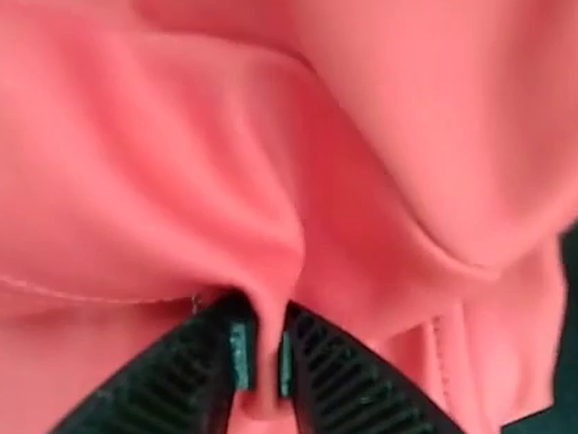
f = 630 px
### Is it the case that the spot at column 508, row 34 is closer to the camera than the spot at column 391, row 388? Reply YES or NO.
NO

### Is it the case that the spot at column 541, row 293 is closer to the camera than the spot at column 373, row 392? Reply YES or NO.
NO

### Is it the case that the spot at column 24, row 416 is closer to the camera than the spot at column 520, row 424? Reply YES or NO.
YES

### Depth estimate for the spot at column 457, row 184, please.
roughly 12.8 cm

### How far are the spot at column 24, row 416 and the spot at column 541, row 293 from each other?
roughly 11.4 cm

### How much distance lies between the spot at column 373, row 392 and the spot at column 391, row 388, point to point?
roughly 0.3 cm

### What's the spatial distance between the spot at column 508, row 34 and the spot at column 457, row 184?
roughly 3.3 cm

